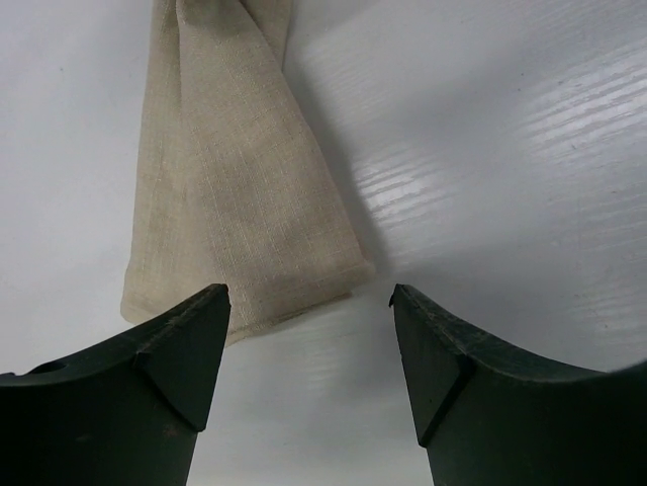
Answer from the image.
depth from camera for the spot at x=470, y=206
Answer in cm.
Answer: 17.0 centimetres
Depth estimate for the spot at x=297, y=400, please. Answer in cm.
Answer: 21.4 centimetres
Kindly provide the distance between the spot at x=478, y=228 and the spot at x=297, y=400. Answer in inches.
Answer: 5.1 inches
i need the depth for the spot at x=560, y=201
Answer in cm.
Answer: 15.6 centimetres
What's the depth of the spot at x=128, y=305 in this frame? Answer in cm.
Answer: 24.9 centimetres
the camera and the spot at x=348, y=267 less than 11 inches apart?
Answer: yes
